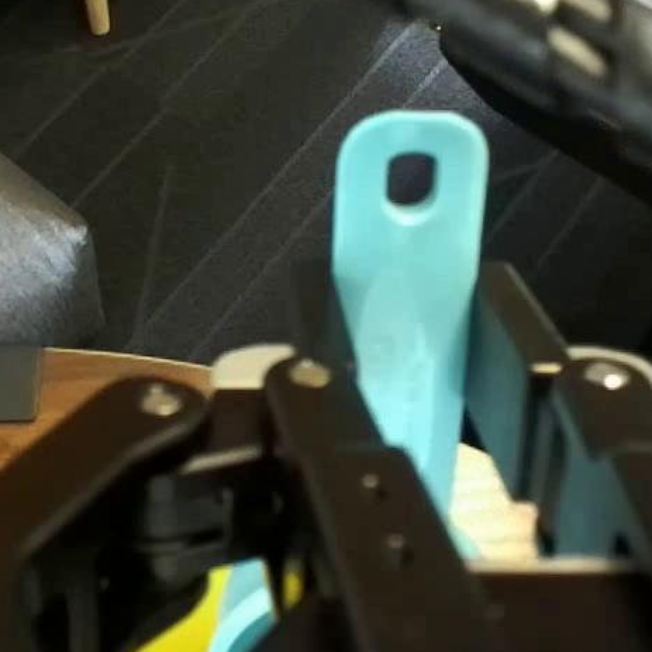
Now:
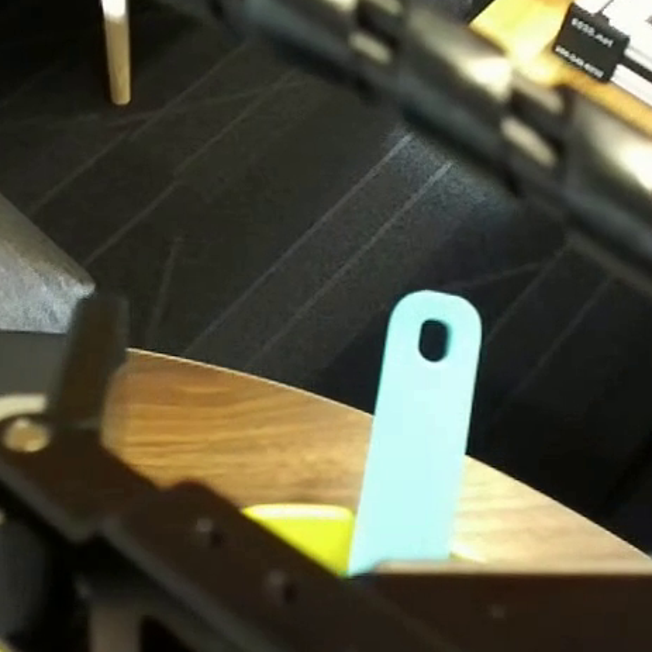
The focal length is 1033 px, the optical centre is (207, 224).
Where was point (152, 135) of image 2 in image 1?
[135, 64]
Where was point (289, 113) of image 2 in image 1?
[272, 29]
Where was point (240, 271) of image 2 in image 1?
[233, 195]
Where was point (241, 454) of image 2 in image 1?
hidden
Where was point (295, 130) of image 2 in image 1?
[279, 46]
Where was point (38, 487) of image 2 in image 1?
on the gripper
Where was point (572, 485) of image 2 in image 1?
hidden
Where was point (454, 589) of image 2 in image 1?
on the gripper
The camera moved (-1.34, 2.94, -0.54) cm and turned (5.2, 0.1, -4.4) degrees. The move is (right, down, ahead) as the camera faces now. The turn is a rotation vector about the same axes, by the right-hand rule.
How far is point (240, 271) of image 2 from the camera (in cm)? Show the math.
Same point in image 1: (233, 195)
Lens distortion: small
Without the rotation = (233, 195) rotated by (-5.2, -0.1, 4.4) degrees = (230, 291)
Disparity in y = 291 - 271 = 20 px
Pixels from centre = 291 - 224 = 67 px
Depth = (focal length · move down - pixels from centre · move ahead) / disparity = (1033 · 2.94 - 67 · (-0.54)) / 20 = (3037.02 - (-36.18)) / 20 = 3073.2 / 20 = 153.7 cm
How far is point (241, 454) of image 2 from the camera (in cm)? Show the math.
Same point in image 1: hidden, so can't triangulate
Depth ≈ 32.5 cm
